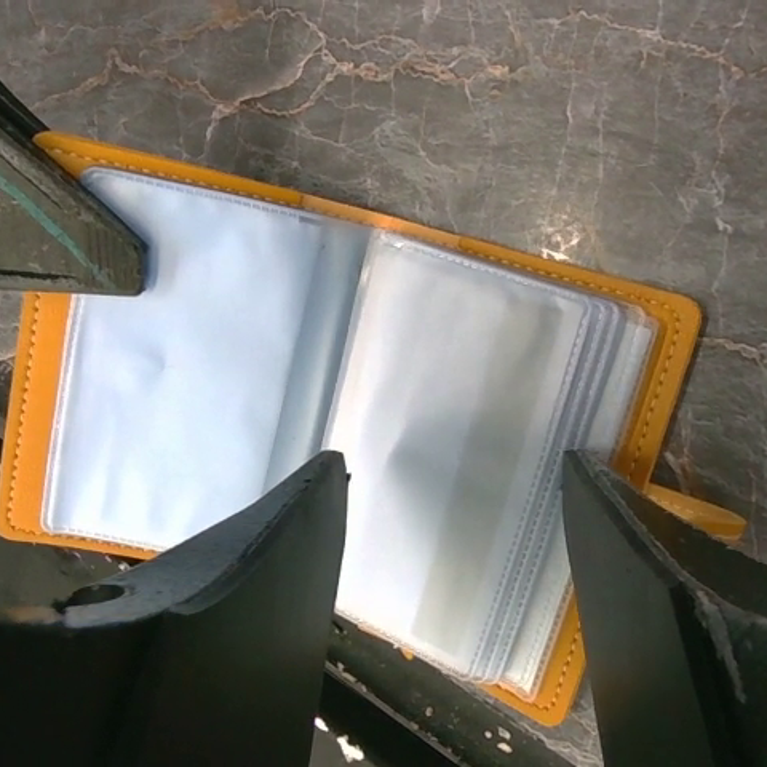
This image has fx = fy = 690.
What's the camera's distance to the card holder at (x=540, y=702) (cm)? Leave out the unit.
=> 15.9
Tell me whether the card holder at (x=540, y=702) sits left of the fingers.
=> No
